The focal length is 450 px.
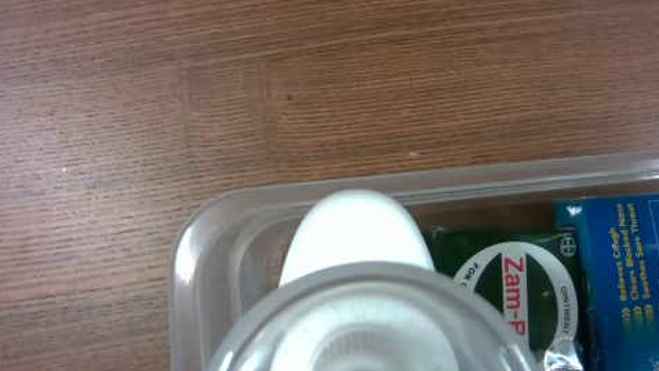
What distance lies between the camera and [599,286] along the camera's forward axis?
169mm

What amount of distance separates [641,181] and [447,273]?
0.385 feet

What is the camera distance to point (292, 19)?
21.6cm

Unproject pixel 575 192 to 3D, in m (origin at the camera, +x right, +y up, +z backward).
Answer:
(0.119, -0.003, -0.206)

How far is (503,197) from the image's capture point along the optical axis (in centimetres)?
20.6

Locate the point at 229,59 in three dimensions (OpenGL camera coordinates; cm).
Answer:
(-4.6, 5.9, -21.5)

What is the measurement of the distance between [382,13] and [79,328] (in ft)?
0.65

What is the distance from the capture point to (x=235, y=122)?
8.34 inches

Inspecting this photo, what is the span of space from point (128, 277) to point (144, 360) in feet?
0.12

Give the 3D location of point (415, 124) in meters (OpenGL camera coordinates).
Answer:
(0.041, 0.029, -0.210)

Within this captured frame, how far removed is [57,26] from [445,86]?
0.18 m

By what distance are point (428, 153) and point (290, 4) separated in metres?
0.10

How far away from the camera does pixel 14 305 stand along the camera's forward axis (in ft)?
0.67

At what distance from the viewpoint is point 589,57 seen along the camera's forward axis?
0.698 feet

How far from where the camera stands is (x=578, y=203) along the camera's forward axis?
17.6cm

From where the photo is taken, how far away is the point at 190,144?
0.21 metres

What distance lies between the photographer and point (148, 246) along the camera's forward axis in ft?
0.68

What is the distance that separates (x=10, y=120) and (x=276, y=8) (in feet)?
0.43
